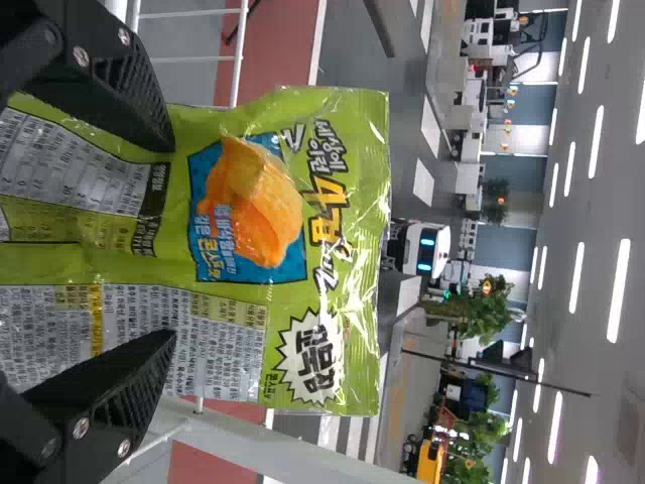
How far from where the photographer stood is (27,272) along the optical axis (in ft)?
0.52

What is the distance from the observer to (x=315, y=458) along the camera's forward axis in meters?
0.19

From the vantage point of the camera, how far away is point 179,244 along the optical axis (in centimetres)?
16.2

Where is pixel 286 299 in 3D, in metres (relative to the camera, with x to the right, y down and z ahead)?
(-0.017, 0.026, 0.170)

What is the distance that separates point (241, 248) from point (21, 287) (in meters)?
0.09

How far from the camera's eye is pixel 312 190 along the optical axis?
17.1cm

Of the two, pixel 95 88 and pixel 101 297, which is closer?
pixel 95 88

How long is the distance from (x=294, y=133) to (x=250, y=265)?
61 millimetres

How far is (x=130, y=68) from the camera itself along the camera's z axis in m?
0.12

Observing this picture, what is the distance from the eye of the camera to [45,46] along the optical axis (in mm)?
94

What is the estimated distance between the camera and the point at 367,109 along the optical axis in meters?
0.19

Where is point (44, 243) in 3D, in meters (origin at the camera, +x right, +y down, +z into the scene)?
(-0.115, 0.002, 0.161)

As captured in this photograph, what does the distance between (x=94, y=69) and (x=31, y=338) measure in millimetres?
118

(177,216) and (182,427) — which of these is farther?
(182,427)

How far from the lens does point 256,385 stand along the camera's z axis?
7.06 inches

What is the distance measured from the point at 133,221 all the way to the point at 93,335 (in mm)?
53

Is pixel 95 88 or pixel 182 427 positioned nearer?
pixel 95 88

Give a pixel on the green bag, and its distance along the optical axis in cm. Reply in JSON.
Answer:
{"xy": [333, 353], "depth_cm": 18.2}
